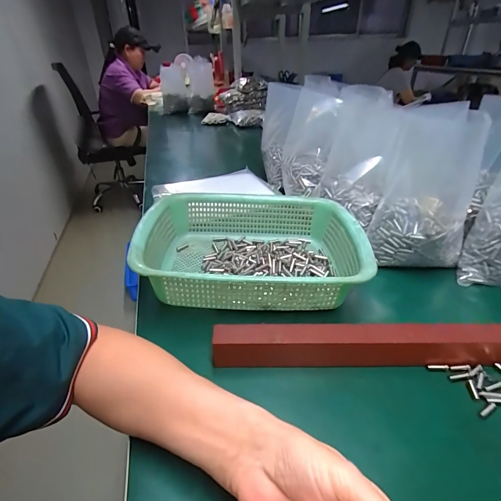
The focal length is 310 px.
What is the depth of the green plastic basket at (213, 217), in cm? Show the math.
Opposite edges: (127, 255), (377, 263)
Actual span ≈ 35.7 cm
Span in pixels = √((377 - 127)² + (263 - 255)²) = 250 px
Distance from the camera = focal length · actual span / span in pixels = 310 · 35.7 / 250 = 44.3 cm
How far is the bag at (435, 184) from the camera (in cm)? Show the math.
Opposite edges: (446, 104), (407, 266)
Actual span ≈ 24.6 cm
Span in pixels = √((446 - 407)² + (266 - 104)²) = 167 px
Distance from the camera = focal length · actual span / span in pixels = 310 · 24.6 / 167 = 45.7 cm
